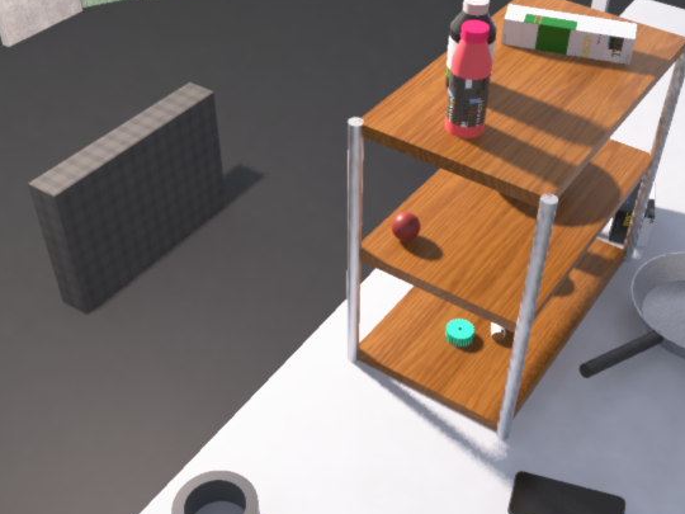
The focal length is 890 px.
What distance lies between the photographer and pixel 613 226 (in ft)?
5.03

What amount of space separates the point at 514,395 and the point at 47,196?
5.525 ft

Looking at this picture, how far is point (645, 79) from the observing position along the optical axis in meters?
1.16

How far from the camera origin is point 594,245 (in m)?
1.52

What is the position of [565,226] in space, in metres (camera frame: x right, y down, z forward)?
(0.315, -0.043, 1.243)

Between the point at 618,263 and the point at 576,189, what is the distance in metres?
0.24

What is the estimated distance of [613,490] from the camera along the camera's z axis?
1166mm

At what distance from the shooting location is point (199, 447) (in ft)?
7.75

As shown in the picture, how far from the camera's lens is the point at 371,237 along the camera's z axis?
4.011ft

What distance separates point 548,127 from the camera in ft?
3.50

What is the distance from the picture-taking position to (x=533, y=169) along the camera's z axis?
1002 millimetres

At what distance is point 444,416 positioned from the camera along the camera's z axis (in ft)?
4.14

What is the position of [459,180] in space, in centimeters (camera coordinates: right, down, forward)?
(17.5, -11.4, 132.3)

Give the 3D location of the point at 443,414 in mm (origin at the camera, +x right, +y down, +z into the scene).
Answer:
(145, 226, 1266)

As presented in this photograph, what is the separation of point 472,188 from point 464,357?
25.3 cm
